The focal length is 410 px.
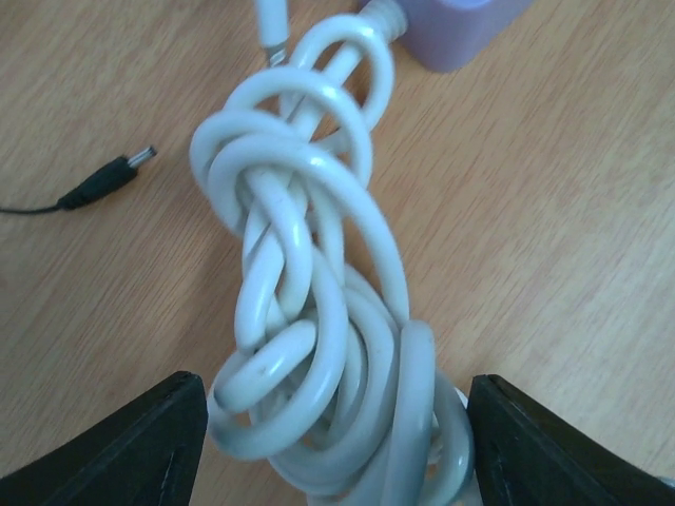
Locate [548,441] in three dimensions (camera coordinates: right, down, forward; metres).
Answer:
(0.033, 0.029, 0.063)

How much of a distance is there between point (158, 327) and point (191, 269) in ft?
0.07

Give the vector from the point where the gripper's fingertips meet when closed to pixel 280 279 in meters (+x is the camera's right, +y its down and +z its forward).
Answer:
(-0.014, -0.027, 0.005)

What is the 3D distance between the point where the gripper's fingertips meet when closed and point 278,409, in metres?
0.01

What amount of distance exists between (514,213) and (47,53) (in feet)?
0.55

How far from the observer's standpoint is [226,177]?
103 mm

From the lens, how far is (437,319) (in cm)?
12.8

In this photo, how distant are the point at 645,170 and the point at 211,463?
0.16 metres

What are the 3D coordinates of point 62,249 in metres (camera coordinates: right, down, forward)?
(-0.091, 0.000, 0.137)

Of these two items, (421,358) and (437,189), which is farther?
(437,189)

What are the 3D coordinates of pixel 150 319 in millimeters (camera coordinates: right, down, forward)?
(-60, 23, 133)

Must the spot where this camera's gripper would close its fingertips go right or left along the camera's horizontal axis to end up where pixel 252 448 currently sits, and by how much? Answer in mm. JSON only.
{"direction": "left", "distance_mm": 18}

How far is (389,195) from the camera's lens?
0.434 feet

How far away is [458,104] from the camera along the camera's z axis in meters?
0.13

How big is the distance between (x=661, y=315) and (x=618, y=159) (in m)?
0.05

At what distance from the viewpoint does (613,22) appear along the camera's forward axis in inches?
5.25

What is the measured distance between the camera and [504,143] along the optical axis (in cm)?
13.2

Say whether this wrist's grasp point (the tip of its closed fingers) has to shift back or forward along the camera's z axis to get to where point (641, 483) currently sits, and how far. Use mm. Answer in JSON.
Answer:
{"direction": "back", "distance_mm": 42}

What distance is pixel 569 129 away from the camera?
5.15 inches

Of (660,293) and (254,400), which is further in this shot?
(660,293)

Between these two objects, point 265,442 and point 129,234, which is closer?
point 265,442

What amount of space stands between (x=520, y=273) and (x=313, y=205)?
0.07 meters

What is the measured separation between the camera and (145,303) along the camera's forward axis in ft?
0.44

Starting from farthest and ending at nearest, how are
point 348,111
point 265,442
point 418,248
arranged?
point 418,248, point 348,111, point 265,442

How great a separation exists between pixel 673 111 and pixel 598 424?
0.10m

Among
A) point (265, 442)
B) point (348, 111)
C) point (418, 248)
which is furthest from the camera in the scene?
point (418, 248)

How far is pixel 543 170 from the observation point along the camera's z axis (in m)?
0.13
